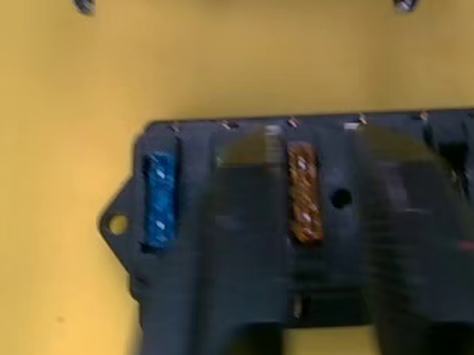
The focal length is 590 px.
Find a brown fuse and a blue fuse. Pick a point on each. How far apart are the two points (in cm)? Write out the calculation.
Brown fuse: pixel (304, 196), depth ≈ 12.2 cm
Blue fuse: pixel (162, 162), depth ≈ 12.5 cm
Offset across the image ≈ 3.1 cm
Depth offset = 12.5 − 12.2 = 0.3 cm
Straight-line distance = √(offset across the image² + depth offset²) = √(3.1² + 0.3²) = 3.1 cm
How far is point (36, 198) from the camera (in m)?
0.15
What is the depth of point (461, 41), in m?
0.17
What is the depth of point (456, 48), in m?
0.17
